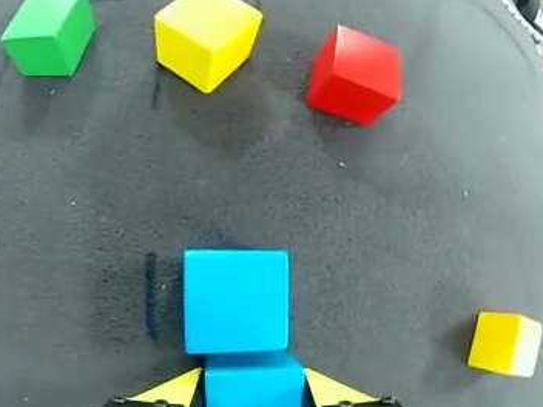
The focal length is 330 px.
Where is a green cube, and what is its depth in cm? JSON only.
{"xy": [47, 36], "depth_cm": 8.5}
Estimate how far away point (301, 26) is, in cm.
13.9
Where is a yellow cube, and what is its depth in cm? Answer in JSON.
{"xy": [204, 28], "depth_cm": 9.6}
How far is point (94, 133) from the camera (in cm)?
11.5
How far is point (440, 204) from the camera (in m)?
0.14
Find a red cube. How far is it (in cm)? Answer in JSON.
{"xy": [355, 80], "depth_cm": 10.7}
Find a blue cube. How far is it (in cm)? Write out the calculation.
Position in the image: (235, 290)
Edges: (184, 302), (289, 302)
Size in pixels = 289 - 184 = 105 px
Real size: about 3.0 cm
Depth = focal length * real size / size in pixels = 330 * 3.0 / 105 = 9.4 cm
